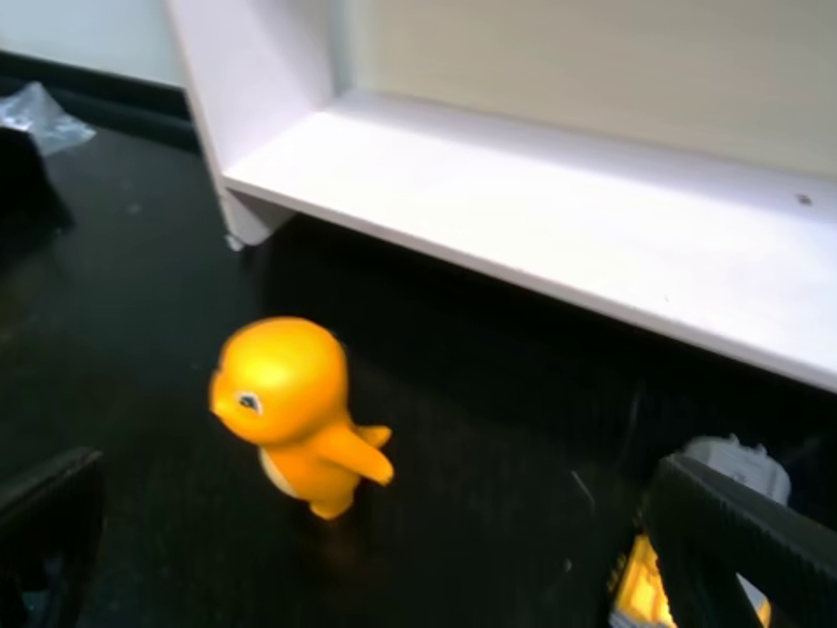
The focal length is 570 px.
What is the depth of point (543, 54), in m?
0.46
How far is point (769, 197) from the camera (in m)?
0.39
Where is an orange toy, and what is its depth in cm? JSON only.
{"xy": [278, 384], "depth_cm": 26.7}
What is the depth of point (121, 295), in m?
0.54
